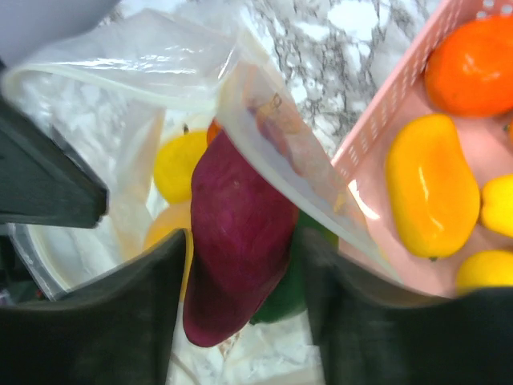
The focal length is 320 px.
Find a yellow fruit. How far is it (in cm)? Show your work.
Position in the image: (434, 188)
Opposite edges: (409, 123), (452, 253)
Size in pixels = √((452 - 409)² + (253 - 123)²) = 137 px
True size ≈ 11.0 cm
Distance = focal length · true size / size in pixels = 320 · 11.0 / 137 = 25.7 cm
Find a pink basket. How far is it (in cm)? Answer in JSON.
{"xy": [403, 90], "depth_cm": 27.6}
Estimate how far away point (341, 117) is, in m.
0.33
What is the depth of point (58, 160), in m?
0.11
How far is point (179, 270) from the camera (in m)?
0.13
